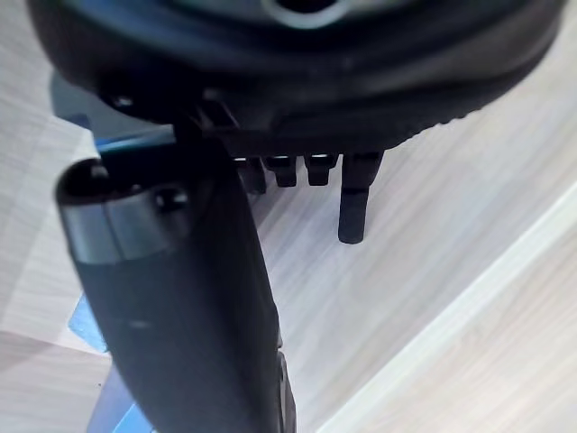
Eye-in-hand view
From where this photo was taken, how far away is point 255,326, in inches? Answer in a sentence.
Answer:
Point 255,326 appears at a camera distance of 2.6 in.
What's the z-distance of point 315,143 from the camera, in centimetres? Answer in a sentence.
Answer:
In this image, the depth of point 315,143 is roughly 6.9 cm.
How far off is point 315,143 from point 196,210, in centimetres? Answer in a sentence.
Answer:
From point 196,210 to point 315,143 it is 3.4 cm.
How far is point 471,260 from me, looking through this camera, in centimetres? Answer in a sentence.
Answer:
Point 471,260 sits 10.0 cm from the camera.
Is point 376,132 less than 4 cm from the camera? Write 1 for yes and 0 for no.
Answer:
0
